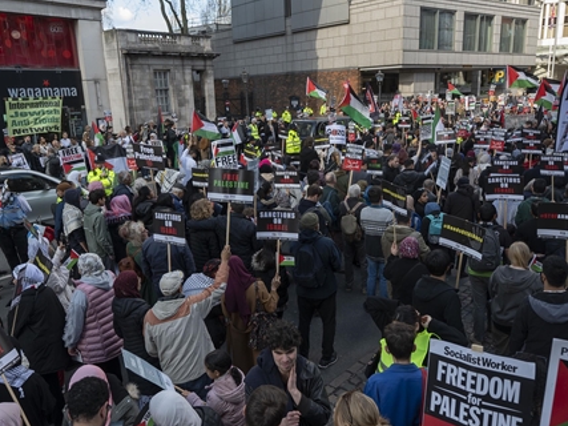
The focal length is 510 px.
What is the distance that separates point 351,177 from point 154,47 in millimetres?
23295

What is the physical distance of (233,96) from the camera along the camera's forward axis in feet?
170

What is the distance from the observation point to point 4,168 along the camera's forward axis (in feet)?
45.7

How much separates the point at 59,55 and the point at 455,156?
21588 mm

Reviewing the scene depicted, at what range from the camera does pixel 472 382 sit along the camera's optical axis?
271cm

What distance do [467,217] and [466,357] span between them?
19.9 feet

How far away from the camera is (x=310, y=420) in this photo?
349 cm

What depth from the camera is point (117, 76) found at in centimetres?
2833

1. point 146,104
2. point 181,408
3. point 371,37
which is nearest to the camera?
point 181,408

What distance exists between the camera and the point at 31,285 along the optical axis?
5.16 meters

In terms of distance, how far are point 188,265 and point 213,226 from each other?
64 centimetres

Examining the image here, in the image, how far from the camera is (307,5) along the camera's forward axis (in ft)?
144

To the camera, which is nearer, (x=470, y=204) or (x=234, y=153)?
(x=470, y=204)

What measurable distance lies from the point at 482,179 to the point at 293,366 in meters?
7.30

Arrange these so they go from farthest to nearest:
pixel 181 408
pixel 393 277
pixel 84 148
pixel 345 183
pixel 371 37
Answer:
pixel 371 37, pixel 84 148, pixel 345 183, pixel 393 277, pixel 181 408

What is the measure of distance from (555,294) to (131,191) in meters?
7.74

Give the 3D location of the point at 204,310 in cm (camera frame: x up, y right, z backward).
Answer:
(-97, -79, -503)

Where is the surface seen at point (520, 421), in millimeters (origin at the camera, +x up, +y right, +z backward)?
(-1045, 1187, -2537)

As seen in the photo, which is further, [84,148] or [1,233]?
[84,148]

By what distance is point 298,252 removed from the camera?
20.3 ft

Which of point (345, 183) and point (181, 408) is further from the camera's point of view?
point (345, 183)

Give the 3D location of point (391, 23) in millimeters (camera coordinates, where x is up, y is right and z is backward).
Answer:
(14188, 8082, -38800)

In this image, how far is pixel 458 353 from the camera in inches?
109
